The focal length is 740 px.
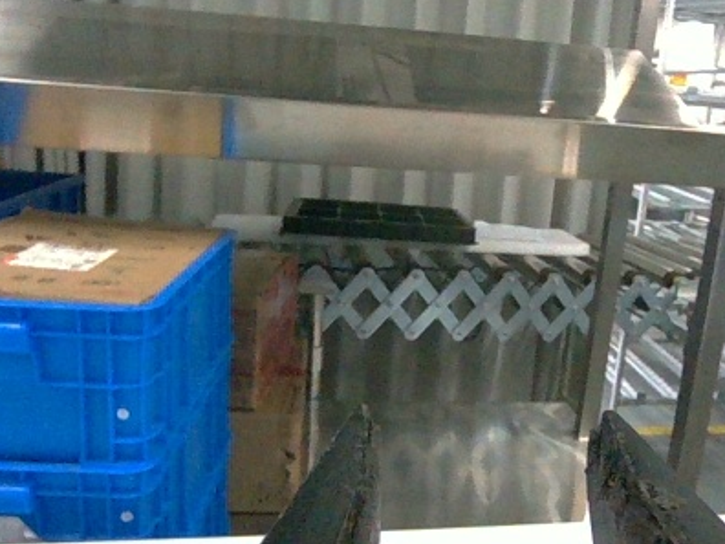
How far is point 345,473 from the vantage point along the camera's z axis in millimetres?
82

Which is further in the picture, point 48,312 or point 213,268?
point 213,268

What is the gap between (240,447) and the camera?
115.0 centimetres

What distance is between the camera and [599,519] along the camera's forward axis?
0.091 m

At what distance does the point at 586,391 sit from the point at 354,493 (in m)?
1.446

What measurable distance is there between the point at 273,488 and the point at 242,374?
0.194m

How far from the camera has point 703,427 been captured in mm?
1068

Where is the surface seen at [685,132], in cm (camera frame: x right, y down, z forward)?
(43.4, -18.7, 95.3)

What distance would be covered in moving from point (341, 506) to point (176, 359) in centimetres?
72.5

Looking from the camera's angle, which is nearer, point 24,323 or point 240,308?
point 24,323

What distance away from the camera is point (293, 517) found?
78 mm

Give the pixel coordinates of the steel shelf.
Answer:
(277, 88)

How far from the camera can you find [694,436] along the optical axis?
3.493ft

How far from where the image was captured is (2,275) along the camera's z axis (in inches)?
31.32

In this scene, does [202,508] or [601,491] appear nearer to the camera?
[601,491]

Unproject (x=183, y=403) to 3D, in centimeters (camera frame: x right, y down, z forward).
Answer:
(-19.4, 14.5, 82.1)

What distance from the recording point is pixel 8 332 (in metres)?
0.668
